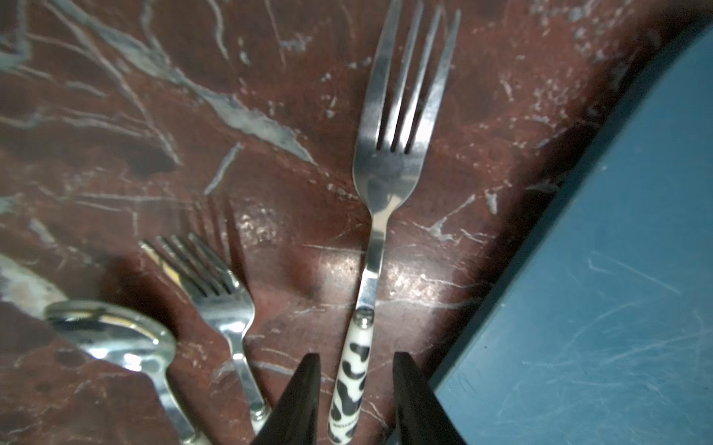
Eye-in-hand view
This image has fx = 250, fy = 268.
From the camera's viewpoint, is the surface at x=287, y=151 closer in than the surface at x=588, y=314?
(A) Yes
(B) No
(A) Yes
Compare the depth of the surface at x=452, y=357 and the surface at x=354, y=102; which is closer to the camera?
(A) the surface at x=354, y=102
(B) the surface at x=452, y=357
(A) the surface at x=354, y=102
The surface at x=578, y=261 vs the surface at x=258, y=43: how much deeper into the scene is the first?
(A) 0.5 inches
(B) 1.8 inches
(C) 1.2 inches
(D) 0.8 inches
(C) 1.2 inches
What's the distance to the surface at x=193, y=24 from the camera position?
(A) 2.6 inches
(B) 1.4 inches
(A) 2.6 inches
